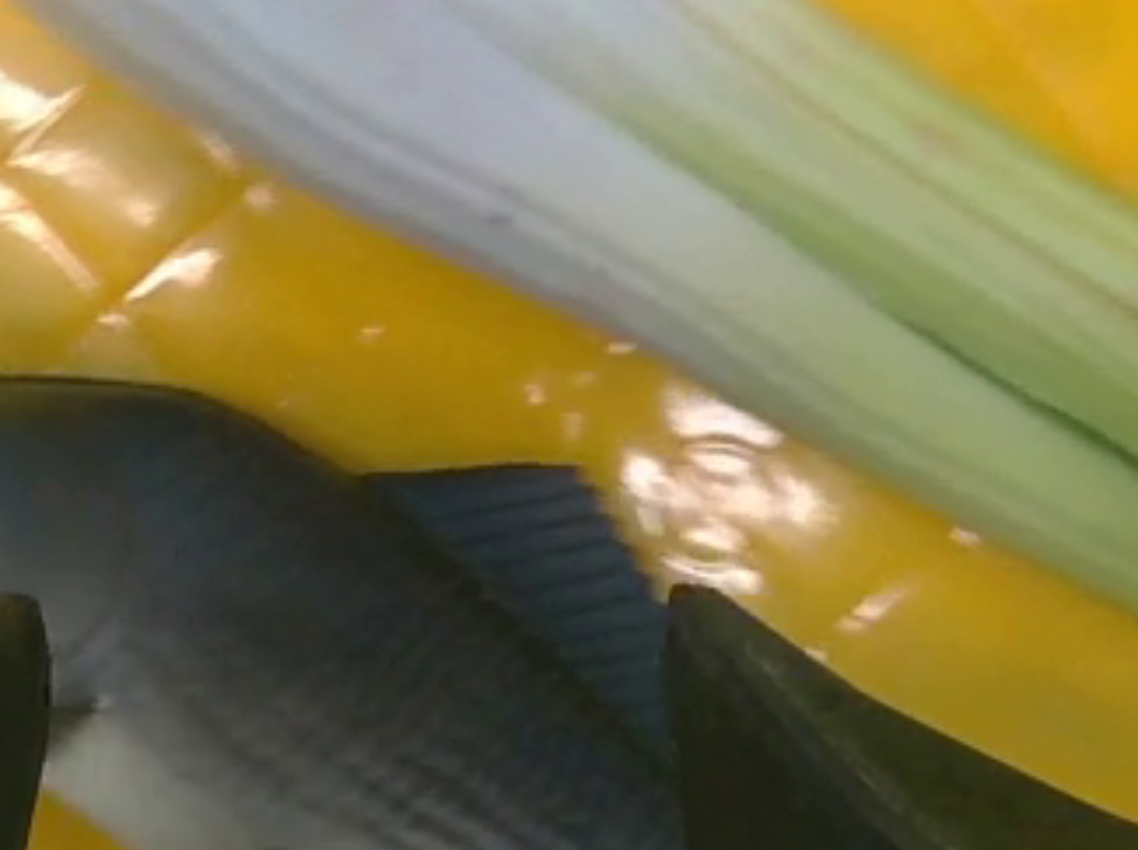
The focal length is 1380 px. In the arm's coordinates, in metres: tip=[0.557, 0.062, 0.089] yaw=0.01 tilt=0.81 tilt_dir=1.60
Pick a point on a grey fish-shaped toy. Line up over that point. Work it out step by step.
Grey fish-shaped toy: pixel (355, 697)
Where the gripper would land: (368, 566)
Offset right in the image ~ -0.001 m
Offset up in the image ~ -0.017 m
Image right, in the arm's axes = (cos(yaw), sin(yaw)) = (cos(0.01), sin(0.01)) = (1.000, 0.010)
Image up, in the arm's axes = (-sin(yaw), cos(yaw)) = (-0.010, 1.000)
Move = offset right * image right + offset up * image up = -0.001 * (1.000, 0.010) + (-0.017) * (-0.010, 1.000) = (-0.001, -0.017) m
New position = tip + move = (0.557, 0.062) + (-0.001, -0.017) = (0.556, 0.045) m
Distance to move = sqrt((-0.001)**2 + (-0.017)**2) = 0.017 m
Lined up before moving (within 0.02 m)? 0.017 < 0.02, so yes
